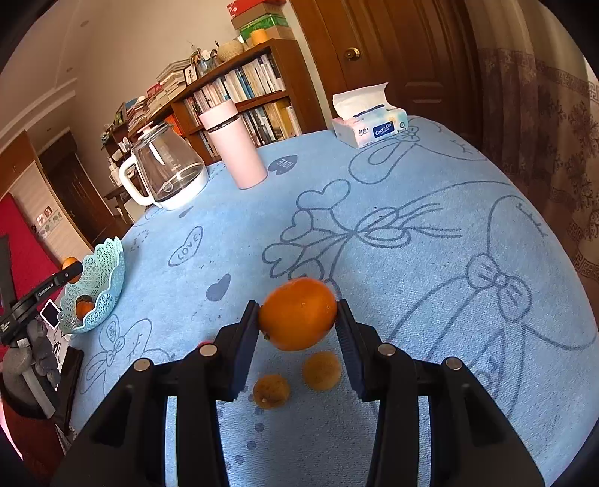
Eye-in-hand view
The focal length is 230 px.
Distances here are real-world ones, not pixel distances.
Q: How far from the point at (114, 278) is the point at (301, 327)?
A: 323 mm
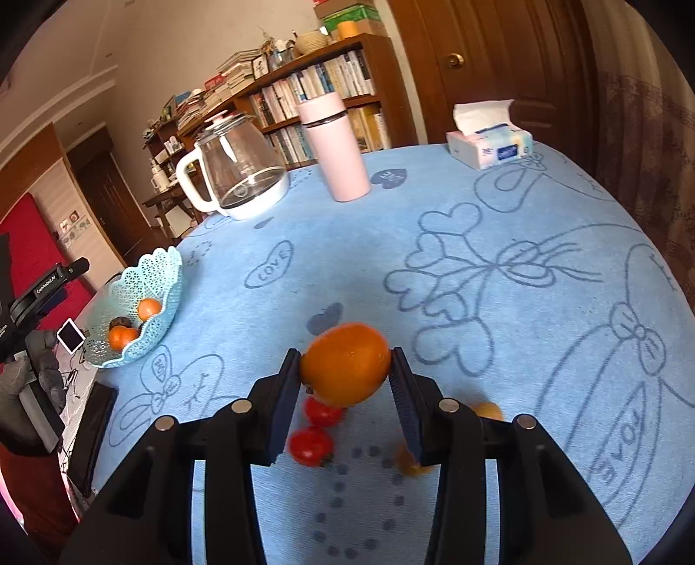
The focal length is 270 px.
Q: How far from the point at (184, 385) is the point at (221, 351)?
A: 56 mm
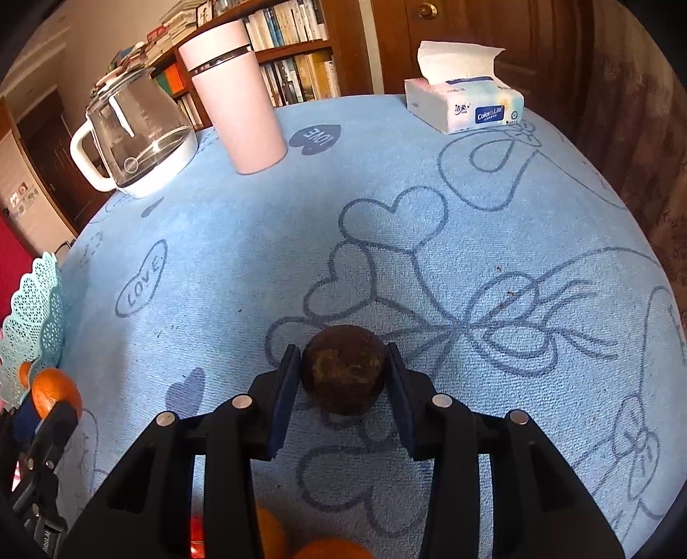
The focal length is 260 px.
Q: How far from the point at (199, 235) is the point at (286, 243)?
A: 90 mm
